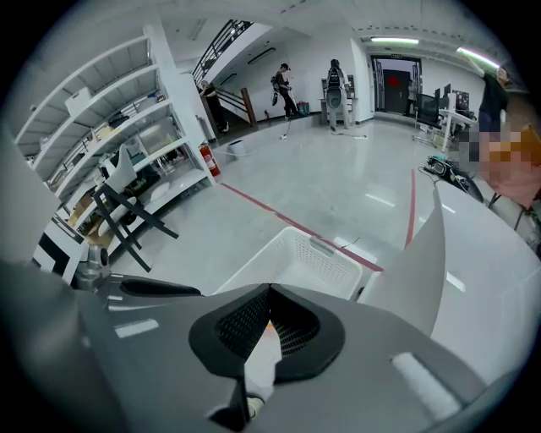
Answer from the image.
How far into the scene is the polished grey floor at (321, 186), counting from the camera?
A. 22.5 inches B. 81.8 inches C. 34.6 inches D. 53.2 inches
C. 34.6 inches
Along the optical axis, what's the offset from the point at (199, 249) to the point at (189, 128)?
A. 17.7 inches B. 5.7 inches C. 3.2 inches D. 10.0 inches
A. 17.7 inches
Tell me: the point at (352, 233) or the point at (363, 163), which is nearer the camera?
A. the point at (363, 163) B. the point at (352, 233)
B. the point at (352, 233)
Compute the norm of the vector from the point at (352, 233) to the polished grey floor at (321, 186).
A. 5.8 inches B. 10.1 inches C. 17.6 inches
C. 17.6 inches
